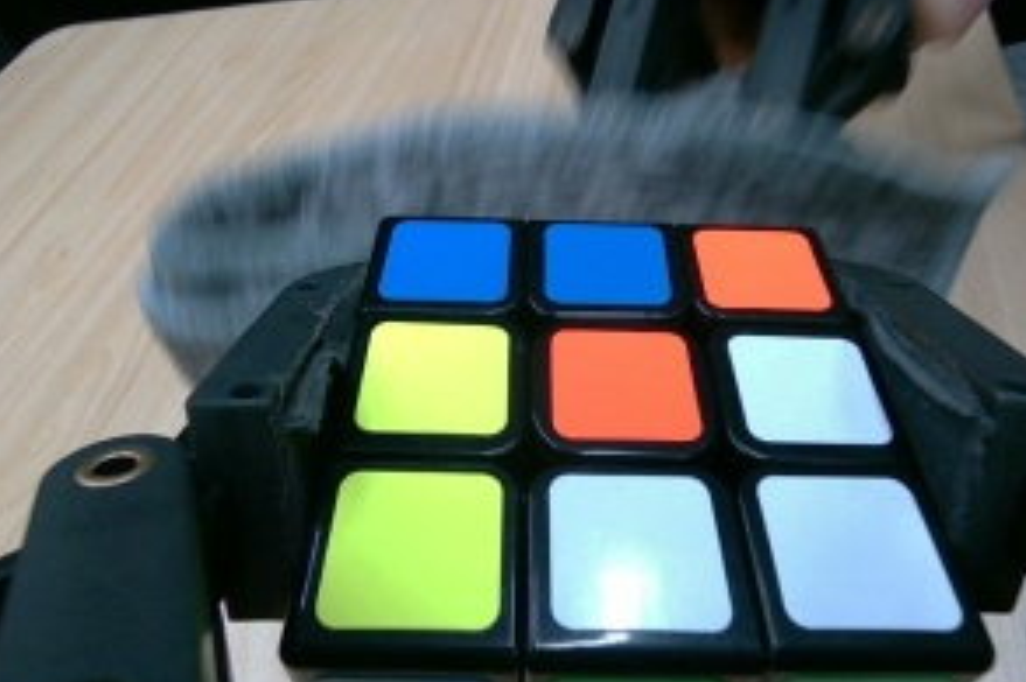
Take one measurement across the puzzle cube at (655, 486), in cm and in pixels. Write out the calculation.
Actual size ≈ 6.0 cm
Opposite edges: (323, 486), (922, 486)
Size in pixels = 922 - 323 = 599 px
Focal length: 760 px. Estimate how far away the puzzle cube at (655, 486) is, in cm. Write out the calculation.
Distance from the camera = focal length · actual size / size in pixels = 760 · 6.0 / 599 = 7.6 cm
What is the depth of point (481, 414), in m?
0.08
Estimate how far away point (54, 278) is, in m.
0.35
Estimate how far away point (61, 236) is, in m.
0.37
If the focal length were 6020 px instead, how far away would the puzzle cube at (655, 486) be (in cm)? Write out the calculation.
Distance from the camera = focal length · actual size / size in pixels = 6020 · 6.0 / 599 = 60.3 cm
